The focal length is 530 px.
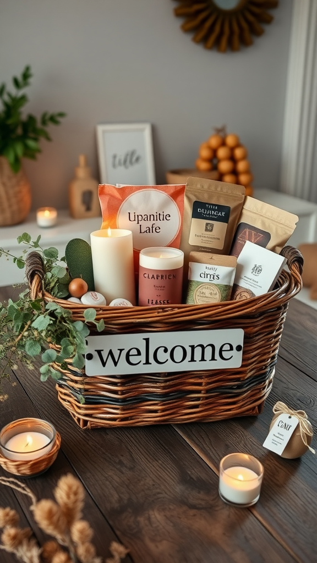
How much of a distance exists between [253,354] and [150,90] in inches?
78.2

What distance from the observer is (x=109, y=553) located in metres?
0.61

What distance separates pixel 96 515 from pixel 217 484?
166mm

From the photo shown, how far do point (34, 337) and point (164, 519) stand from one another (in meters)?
0.30

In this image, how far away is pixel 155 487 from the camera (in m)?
0.71

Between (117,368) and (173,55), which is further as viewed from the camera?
(173,55)

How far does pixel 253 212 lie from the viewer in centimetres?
93

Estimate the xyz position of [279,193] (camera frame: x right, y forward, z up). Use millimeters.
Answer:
(656, 2889, 477)

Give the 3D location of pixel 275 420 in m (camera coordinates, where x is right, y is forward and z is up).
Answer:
(0.17, 0.79, -0.21)

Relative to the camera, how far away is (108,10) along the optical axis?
2.32 metres

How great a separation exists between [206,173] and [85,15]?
33.5 inches

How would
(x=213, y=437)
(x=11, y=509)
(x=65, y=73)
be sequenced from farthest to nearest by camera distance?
(x=65, y=73) → (x=213, y=437) → (x=11, y=509)

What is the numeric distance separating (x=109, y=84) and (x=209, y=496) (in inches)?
83.6

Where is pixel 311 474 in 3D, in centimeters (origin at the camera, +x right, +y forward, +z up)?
(21, 74, -27)

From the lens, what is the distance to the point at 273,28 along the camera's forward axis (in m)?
2.68

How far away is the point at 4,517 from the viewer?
0.56 meters

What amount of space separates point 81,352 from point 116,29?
203cm

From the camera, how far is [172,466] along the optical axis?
2.47 feet

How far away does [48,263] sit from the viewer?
894 mm

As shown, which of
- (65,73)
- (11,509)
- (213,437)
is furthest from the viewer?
(65,73)

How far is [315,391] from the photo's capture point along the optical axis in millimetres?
942

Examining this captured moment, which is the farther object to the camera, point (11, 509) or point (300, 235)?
point (300, 235)
